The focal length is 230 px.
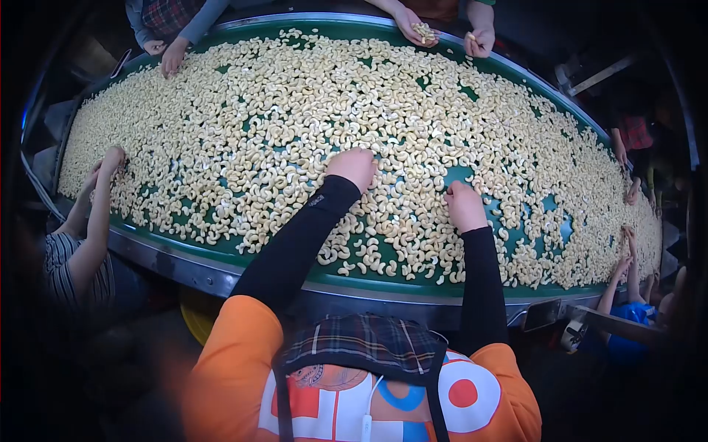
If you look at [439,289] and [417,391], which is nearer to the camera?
[417,391]

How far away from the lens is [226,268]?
408 millimetres

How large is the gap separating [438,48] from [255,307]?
71.3cm

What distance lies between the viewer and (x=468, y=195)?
0.381 meters

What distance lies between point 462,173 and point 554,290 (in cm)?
46.6

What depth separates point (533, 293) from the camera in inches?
17.72

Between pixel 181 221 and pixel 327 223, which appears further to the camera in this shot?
pixel 181 221

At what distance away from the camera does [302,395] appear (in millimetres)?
152

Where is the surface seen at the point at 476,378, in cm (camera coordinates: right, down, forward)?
(12.5, 16.6, 17.8)

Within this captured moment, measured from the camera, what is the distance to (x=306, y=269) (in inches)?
13.59

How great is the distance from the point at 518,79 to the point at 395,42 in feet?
1.352

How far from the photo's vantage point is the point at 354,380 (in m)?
0.184

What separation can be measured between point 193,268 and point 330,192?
1.168 ft

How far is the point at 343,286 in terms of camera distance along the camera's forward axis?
0.426 metres

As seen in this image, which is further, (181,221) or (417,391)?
(181,221)

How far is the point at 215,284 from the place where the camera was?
0.397m

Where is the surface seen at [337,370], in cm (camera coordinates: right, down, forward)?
(-2.1, 14.1, 18.6)

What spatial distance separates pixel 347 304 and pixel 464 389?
28.5 centimetres

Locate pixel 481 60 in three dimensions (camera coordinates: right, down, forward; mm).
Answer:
(366, -490, 472)

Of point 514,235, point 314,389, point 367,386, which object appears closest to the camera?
point 314,389

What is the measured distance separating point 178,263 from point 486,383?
59.9 centimetres

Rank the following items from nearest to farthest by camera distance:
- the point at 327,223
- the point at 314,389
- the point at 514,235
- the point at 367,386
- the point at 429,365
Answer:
the point at 314,389 → the point at 367,386 → the point at 429,365 → the point at 327,223 → the point at 514,235

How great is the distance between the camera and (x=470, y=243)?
0.370 metres
